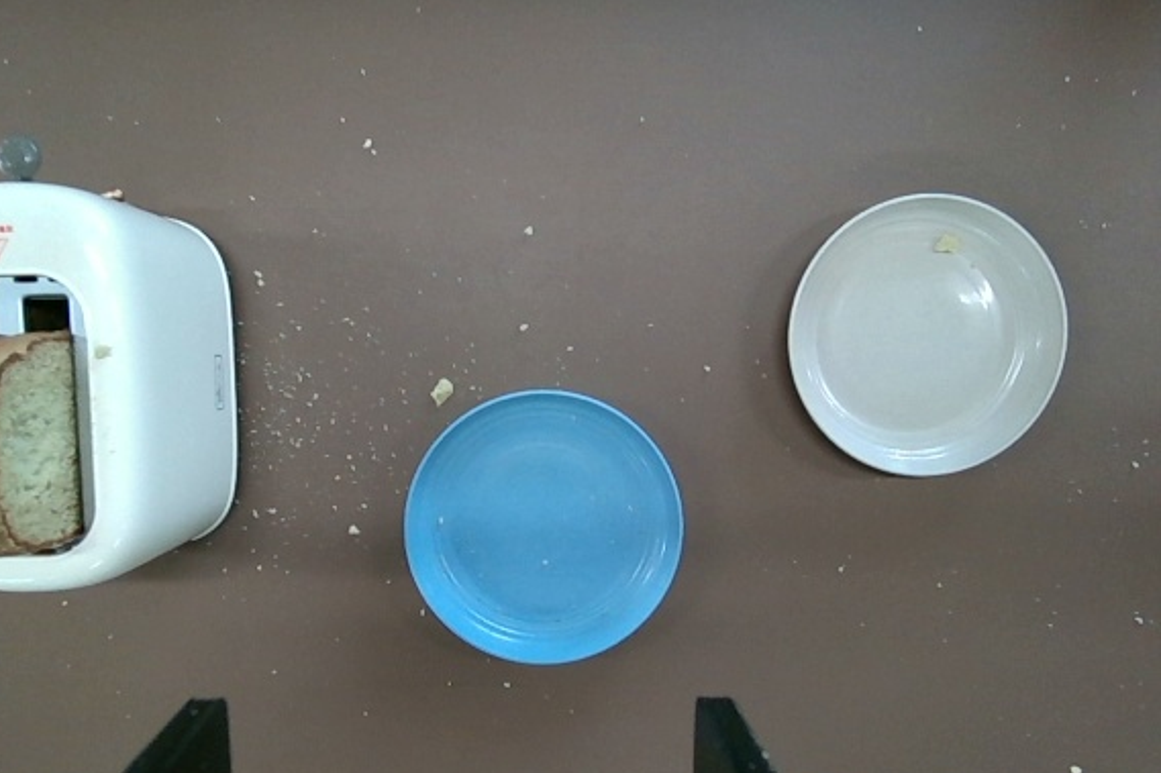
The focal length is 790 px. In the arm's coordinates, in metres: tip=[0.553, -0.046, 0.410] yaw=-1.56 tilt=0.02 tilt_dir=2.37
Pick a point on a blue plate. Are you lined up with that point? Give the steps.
Blue plate: at (541, 521)
Spot straight below the gripper: (509, 444)
Error right in the image ~ 0.022 m
Error up in the image ~ -0.057 m
Image right, in the arm's axes = (cos(yaw), sin(yaw)) = (cos(-1.56), sin(-1.56)) = (0.011, -1.000)
Image up, in the arm's axes = (-sin(yaw), cos(yaw)) = (1.000, 0.011)
Move = error right * image right + error up * image up = 0.022 * (0.011, -1.000) + (-0.057) * (1.000, 0.011) = (-0.057, -0.023) m
Goal = tip + move = (0.553, -0.046) + (-0.057, -0.023) = (0.496, -0.069) m
Distance to move = sqrt((-0.057)**2 + (-0.023)**2) = 0.061 m
Lined up (within 0.02 m)? 0.061 >= 0.02, so no
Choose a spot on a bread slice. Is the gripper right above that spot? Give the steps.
Bread slice: at (15, 470)
Spot straight below the gripper: (509, 444)
Error right in the image ~ -0.230 m
Error up in the image ~ 0.019 m (measured in the arm's xy plane; from this camera angle, the point appears below the landing spot)
Image right, in the arm's axes = (cos(yaw), sin(yaw)) = (cos(-1.56), sin(-1.56)) = (0.011, -1.000)
Image up, in the arm's axes = (-sin(yaw), cos(yaw)) = (1.000, 0.011)
Move = error right * image right + error up * image up = -0.230 * (0.011, -1.000) + 0.019 * (1.000, 0.011) = (0.016, 0.230) m
Goal = tip + move = (0.553, -0.046) + (0.016, 0.230) = (0.569, 0.184) m
Distance to move = sqrt(0.016**2 + 0.230**2) = 0.231 m
Lined up (within 0.02 m)? 0.231 >= 0.02, so no
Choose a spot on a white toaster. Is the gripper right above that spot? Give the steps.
White toaster: at (3, 255)
Spot straight below the gripper: (509, 444)
Error right in the image ~ -0.261 m
Error up in the image ~ 0.125 m
Image right, in the arm's axes = (cos(yaw), sin(yaw)) = (cos(-1.56), sin(-1.56)) = (0.011, -1.000)
Image up, in the arm's axes = (-sin(yaw), cos(yaw)) = (1.000, 0.011)
Move = error right * image right + error up * image up = -0.261 * (0.011, -1.000) + 0.125 * (1.000, 0.011) = (0.122, 0.262) m
Goal = tip + move = (0.553, -0.046) + (0.122, 0.262) = (0.675, 0.216) m
Distance to move = sqrt(0.122**2 + 0.262**2) = 0.289 m
Lined up (within 0.02 m)? 0.289 >= 0.02, so no
